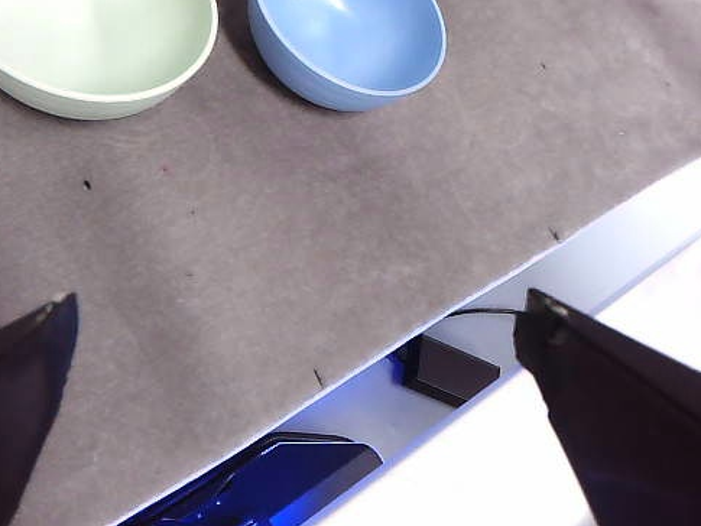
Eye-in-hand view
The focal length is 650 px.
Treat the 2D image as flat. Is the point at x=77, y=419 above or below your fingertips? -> Below.
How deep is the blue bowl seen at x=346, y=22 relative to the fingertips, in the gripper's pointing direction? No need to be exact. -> 0.37 metres.
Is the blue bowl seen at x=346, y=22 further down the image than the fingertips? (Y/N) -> N.
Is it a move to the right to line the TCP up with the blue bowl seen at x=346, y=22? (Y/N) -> Y.
